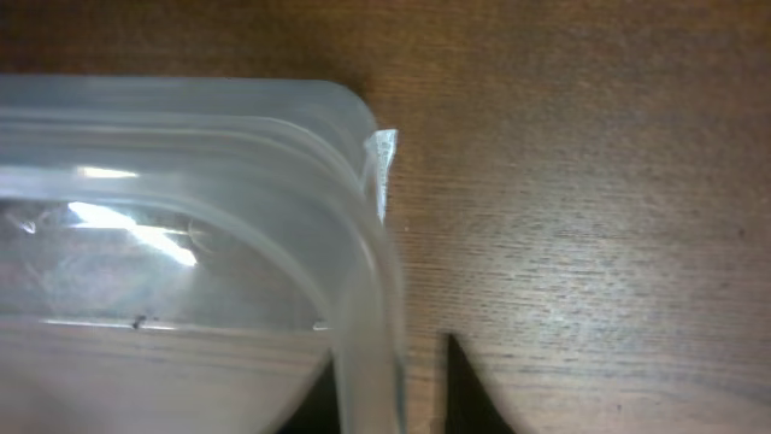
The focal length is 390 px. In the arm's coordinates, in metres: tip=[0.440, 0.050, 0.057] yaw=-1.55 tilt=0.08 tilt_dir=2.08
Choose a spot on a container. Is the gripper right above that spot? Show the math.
Container: pixel (199, 264)
Going straight down, the gripper lands at: (394, 230)
Gap right in the picture ≈ -0.084 m
Gap up in the picture ≈ -0.021 m
Picture right, in the arm's axes = (cos(yaw), sin(yaw)) = (cos(-1.55), sin(-1.55)) = (0.021, -1.000)
Picture up, in the arm's axes = (-sin(yaw), cos(yaw)) = (1.000, 0.021)
Move = gap right × picture right + gap up × picture up = -0.084 × (0.021, -1.000) + (-0.021) × (1.000, 0.021) = (-0.023, 0.084) m
Target = tip + move = (0.440, 0.050) + (-0.023, 0.084) = (0.417, 0.134) m
Distance to move = √((-0.023)² + 0.084²) = 0.087 m
Lined up (within 0.02 m)? 0.087 ≥ 0.02, so no
